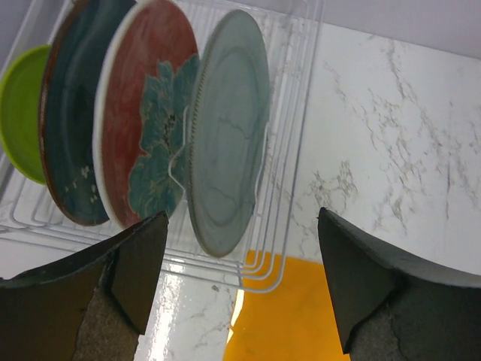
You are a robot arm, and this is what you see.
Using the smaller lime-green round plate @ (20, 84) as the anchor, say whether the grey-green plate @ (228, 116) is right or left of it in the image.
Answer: Right
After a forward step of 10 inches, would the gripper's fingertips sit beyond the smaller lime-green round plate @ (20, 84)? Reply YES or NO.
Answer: YES
